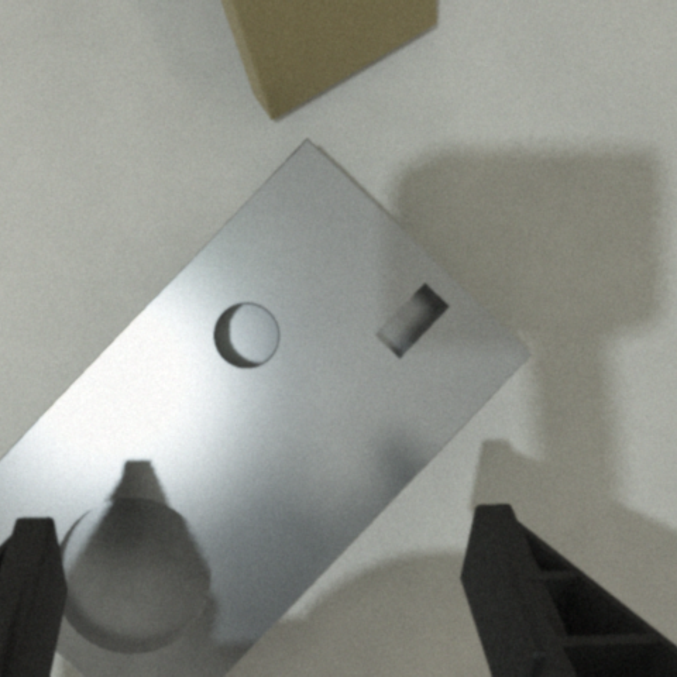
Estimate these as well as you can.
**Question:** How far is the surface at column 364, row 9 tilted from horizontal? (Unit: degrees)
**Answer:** around 63°

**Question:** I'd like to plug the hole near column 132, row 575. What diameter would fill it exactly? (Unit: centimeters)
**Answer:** around 4 cm

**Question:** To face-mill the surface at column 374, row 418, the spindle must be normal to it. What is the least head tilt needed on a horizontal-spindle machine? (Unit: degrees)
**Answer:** around 90°

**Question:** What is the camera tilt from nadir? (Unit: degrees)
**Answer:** around 6°

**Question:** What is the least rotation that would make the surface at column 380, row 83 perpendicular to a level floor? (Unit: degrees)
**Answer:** around 90°

